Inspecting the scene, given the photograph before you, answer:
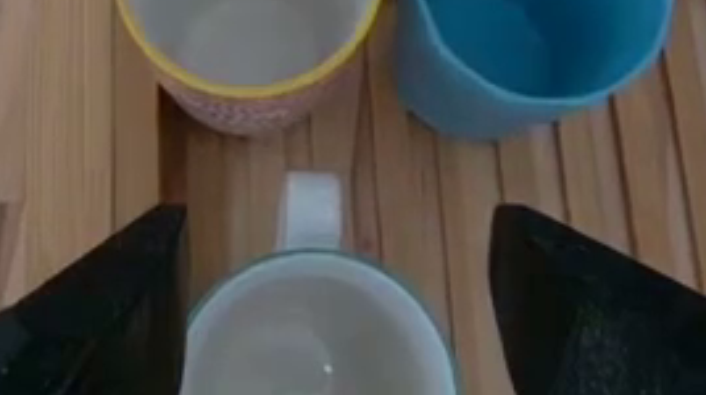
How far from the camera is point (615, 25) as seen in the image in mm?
326

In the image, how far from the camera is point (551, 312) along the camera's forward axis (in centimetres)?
9.3

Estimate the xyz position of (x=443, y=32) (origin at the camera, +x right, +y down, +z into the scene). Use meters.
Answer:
(0.039, -0.073, 0.377)

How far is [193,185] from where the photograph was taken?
362 mm

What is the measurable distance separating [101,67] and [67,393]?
0.15m

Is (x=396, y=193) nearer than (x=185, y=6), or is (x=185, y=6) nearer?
(x=185, y=6)

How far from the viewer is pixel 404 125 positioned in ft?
1.24

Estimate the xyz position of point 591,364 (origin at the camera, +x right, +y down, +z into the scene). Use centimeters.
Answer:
(2.2, 1.6, 8.5)

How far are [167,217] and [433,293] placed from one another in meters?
0.28

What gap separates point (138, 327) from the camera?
3.10 inches

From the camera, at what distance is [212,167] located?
1.193 ft

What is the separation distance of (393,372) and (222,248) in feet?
0.41

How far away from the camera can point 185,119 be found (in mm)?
365

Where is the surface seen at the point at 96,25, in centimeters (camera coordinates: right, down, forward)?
(-6.4, -4.3, 20.5)

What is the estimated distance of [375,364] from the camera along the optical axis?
0.852ft

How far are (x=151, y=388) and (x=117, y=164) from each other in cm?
12.8

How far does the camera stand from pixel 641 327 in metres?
0.08

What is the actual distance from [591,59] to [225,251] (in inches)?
6.60
